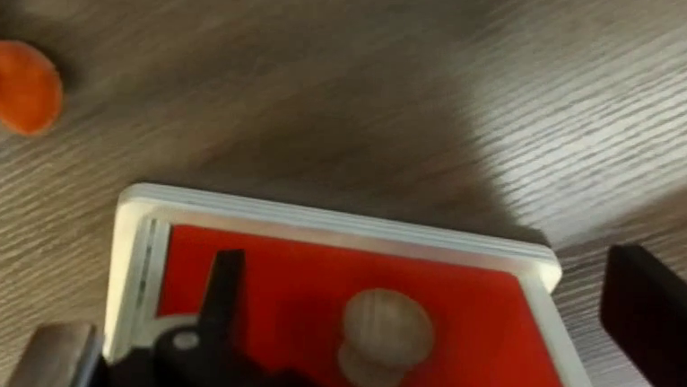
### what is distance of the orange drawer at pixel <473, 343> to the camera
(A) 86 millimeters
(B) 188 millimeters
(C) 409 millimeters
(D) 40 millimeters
(B)

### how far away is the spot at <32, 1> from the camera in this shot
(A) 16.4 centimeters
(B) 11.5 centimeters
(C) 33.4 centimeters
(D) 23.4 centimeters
(A)

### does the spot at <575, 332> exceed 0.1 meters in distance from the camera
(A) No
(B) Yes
(B)

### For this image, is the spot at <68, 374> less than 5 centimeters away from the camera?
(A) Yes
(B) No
(B)

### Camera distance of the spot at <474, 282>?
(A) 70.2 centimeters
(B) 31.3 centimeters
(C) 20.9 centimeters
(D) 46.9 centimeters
(C)

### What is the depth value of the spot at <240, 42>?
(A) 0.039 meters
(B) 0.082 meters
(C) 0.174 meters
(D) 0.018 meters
(C)

